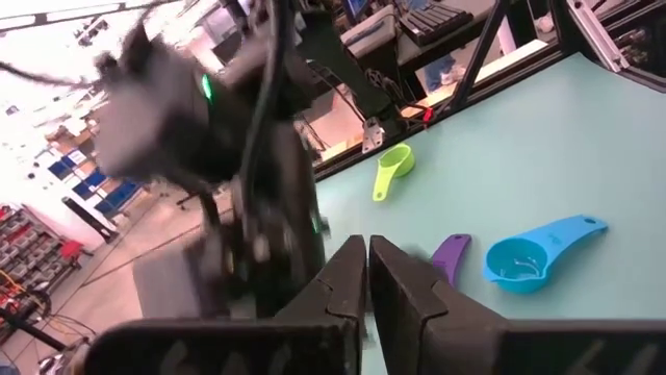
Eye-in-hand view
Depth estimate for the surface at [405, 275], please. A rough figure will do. about 8 cm
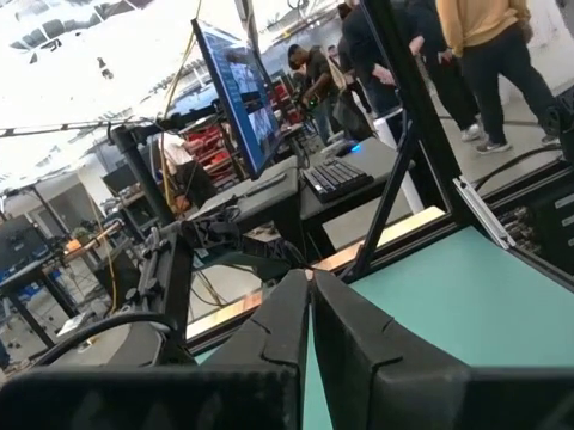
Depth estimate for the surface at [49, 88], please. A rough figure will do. about 446 cm
